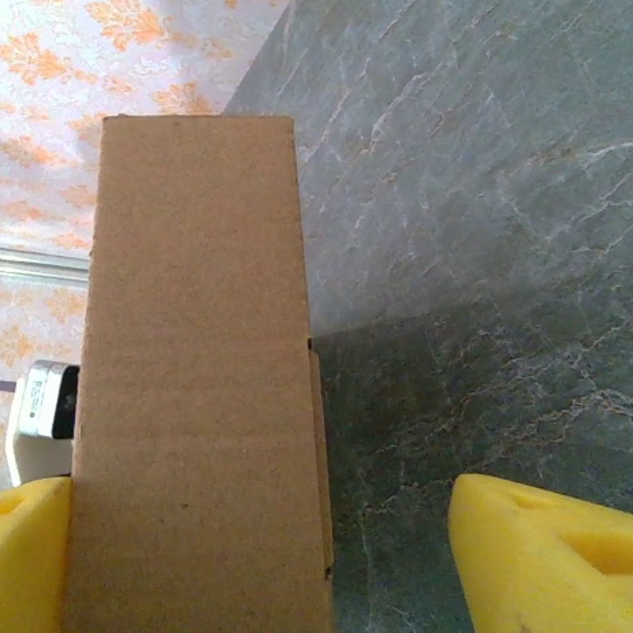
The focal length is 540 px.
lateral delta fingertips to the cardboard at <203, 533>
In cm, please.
left: 0.9 cm
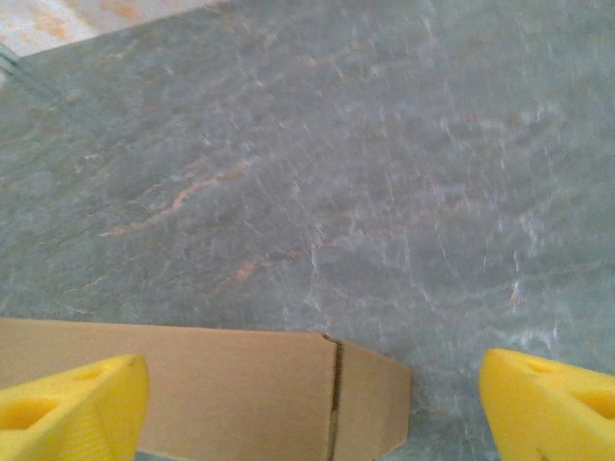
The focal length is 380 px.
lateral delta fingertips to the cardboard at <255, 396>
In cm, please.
left: 1.8 cm
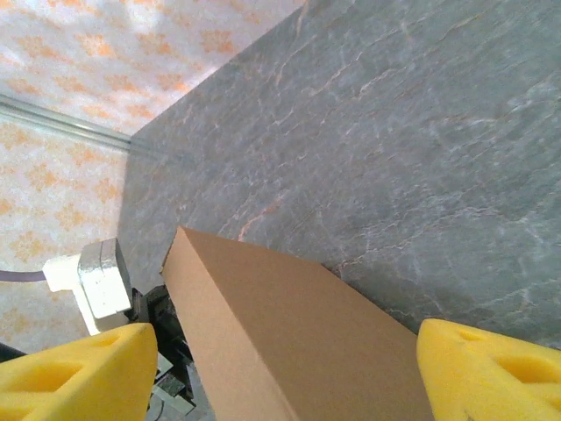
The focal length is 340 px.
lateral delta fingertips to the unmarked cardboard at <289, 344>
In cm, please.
right: 0.2 cm
